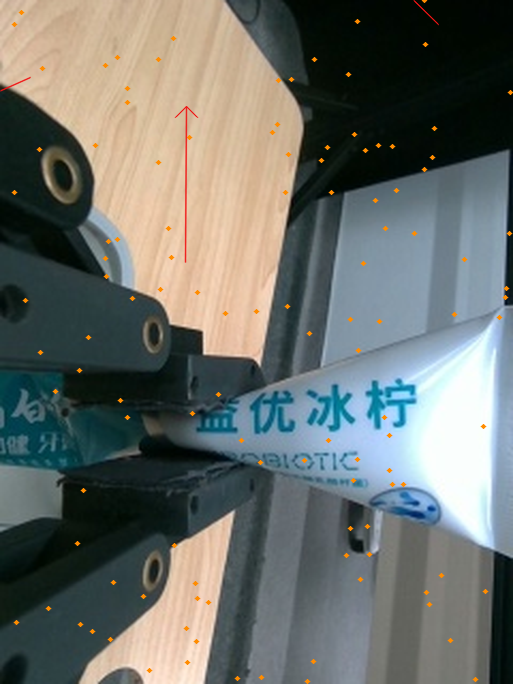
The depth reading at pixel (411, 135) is 1.3 m.
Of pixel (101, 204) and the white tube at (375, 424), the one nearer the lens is the white tube at (375, 424).
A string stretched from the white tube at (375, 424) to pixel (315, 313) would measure 1.5 m.
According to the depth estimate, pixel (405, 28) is 1.3 m from the camera.
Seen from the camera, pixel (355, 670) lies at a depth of 1.7 m.
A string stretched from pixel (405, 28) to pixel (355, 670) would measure 2.1 m.
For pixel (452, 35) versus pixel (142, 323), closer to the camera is pixel (142, 323).
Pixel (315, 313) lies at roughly 1.6 m from the camera.
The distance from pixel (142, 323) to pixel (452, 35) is 1.5 m.
